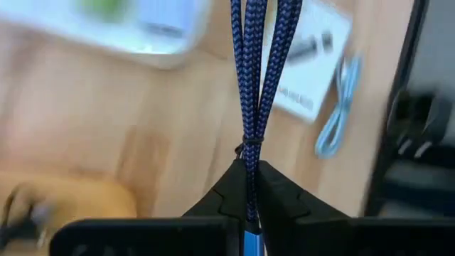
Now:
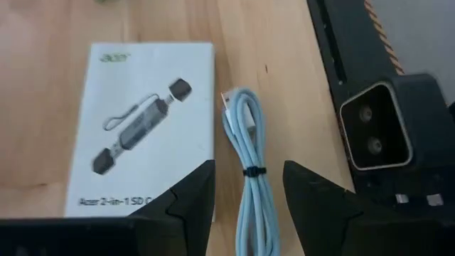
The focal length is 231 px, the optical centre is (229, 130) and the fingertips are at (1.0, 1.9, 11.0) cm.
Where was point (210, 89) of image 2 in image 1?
[342, 47]
